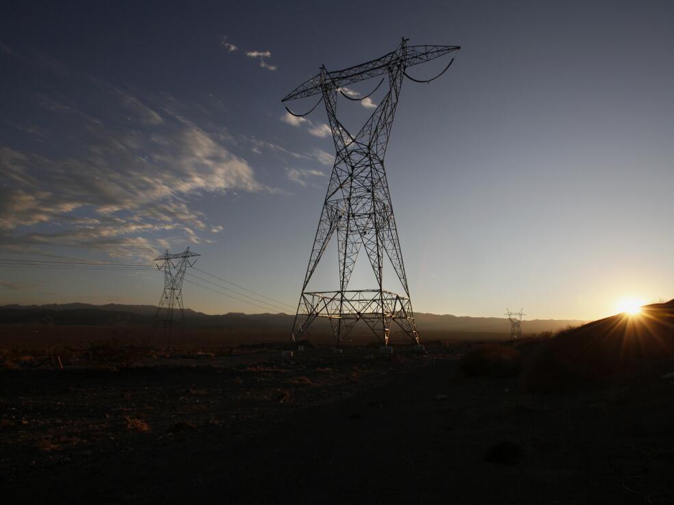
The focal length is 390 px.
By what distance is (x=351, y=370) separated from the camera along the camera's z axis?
22444mm

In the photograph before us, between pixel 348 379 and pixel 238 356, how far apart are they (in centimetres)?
1630

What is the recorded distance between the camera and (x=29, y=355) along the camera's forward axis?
104ft

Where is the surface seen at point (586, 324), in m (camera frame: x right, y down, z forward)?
(11.14, 3.20, 17.04)

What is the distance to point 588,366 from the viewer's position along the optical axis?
420 inches

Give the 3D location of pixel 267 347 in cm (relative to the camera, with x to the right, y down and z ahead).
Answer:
(-724, 992, 4182)

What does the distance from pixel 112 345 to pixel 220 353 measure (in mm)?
12931

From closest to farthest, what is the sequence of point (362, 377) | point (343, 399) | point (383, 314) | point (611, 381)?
point (611, 381) → point (343, 399) → point (362, 377) → point (383, 314)

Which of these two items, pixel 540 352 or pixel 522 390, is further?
pixel 540 352

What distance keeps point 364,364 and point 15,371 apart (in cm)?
1863

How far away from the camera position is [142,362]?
25.9 metres

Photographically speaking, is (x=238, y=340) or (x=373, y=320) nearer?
(x=373, y=320)

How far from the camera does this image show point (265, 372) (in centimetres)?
2137

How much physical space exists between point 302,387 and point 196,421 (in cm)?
635

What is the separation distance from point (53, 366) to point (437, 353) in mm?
26396

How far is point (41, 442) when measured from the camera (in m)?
9.19

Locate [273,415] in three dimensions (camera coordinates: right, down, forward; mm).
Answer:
(-1841, 4784, 11670)

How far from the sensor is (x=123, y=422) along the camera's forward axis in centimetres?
1131

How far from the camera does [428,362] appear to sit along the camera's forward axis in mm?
25619

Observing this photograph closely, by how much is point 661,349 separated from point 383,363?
17.1 meters

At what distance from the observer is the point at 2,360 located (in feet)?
84.3

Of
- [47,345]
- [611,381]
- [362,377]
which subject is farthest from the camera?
[47,345]

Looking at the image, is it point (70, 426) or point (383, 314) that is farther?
point (383, 314)
